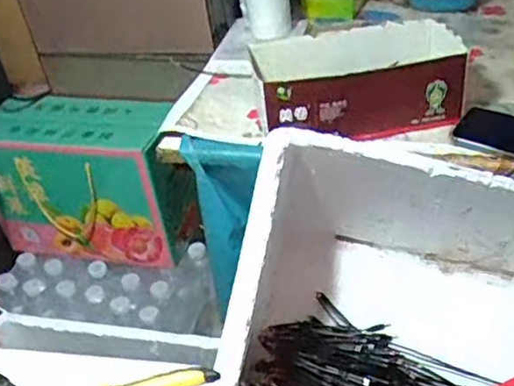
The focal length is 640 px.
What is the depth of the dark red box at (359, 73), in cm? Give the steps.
Opposite edges: (261, 98), (466, 68)
Actual size ≈ 27.1 cm
Size in the image = √((466 − 261)² + (98 − 68)²) = 207 px
Depth = focal length × actual size ÷ size in the image = 640 × 27.1 ÷ 207 = 83.8 cm
